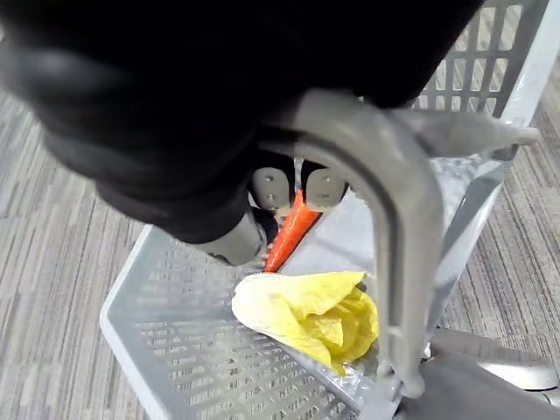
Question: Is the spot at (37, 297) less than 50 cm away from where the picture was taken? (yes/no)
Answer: no

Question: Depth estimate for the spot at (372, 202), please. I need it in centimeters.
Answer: The camera is 7.3 cm from the spot at (372, 202).

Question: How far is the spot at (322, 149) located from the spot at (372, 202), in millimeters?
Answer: About 21 mm, straight-line.

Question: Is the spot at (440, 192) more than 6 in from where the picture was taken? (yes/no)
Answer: no

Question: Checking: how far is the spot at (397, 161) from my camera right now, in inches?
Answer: Its depth is about 2.4 in.

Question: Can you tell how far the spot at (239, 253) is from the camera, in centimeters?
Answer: Roughly 10.0 cm.

